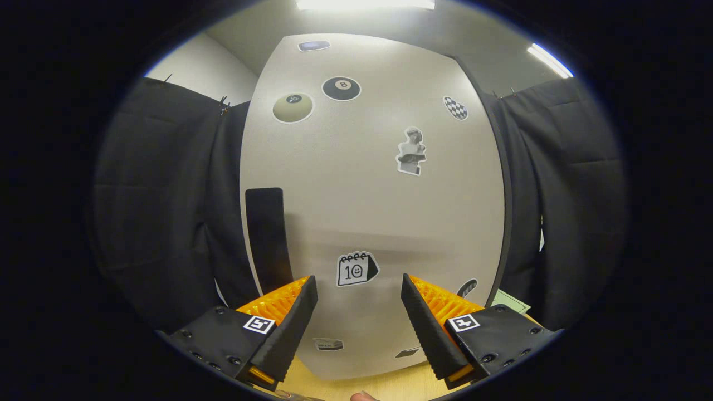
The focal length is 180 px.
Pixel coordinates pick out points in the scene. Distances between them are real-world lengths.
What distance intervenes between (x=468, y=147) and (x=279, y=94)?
244 millimetres

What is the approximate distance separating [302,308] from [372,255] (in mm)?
88

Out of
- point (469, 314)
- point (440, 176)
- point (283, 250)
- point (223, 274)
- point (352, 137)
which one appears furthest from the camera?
point (223, 274)

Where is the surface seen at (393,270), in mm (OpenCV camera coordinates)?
(37, 78, 172)

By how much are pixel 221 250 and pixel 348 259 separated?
2.133 ft

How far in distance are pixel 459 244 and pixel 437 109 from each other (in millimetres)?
201

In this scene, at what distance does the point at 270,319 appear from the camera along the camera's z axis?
0.069 m

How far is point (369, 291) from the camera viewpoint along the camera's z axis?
16.6 cm

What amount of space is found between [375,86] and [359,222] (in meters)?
0.177

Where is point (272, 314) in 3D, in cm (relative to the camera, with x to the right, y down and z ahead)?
(-5.4, 7.8, 8.2)

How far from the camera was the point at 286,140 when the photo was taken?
145 mm

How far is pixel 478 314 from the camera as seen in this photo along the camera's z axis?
0.064m

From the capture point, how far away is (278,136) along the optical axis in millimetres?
143

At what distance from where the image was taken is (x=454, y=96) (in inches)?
7.65

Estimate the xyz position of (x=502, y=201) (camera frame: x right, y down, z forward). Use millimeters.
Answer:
(231, -6, 215)

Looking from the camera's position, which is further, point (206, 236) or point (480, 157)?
point (206, 236)

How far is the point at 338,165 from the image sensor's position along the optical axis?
0.514 feet

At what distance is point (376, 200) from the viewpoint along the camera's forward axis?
16.6cm

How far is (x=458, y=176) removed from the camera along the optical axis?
19.1 cm

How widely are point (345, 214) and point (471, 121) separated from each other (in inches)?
9.46

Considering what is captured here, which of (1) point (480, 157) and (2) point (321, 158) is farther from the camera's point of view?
(1) point (480, 157)

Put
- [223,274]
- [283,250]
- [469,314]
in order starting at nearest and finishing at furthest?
1. [469,314]
2. [283,250]
3. [223,274]

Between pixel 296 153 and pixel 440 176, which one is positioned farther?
pixel 440 176
